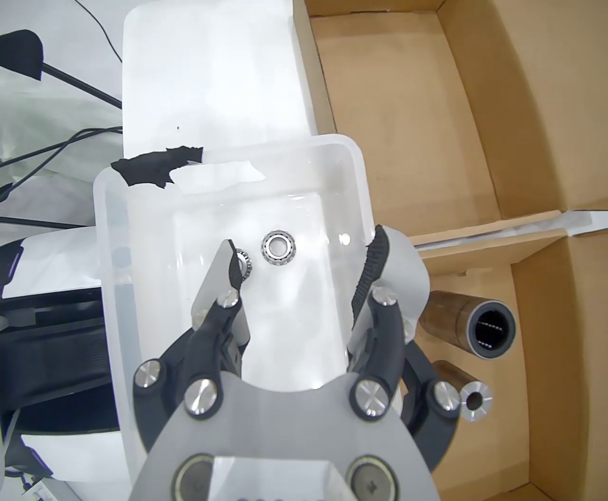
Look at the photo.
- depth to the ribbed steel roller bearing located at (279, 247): 9.7in.
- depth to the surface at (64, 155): 14.1in.
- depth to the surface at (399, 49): 10.6in.
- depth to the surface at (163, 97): 10.3in.
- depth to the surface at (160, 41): 10.5in.
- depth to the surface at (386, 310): 3.2in.
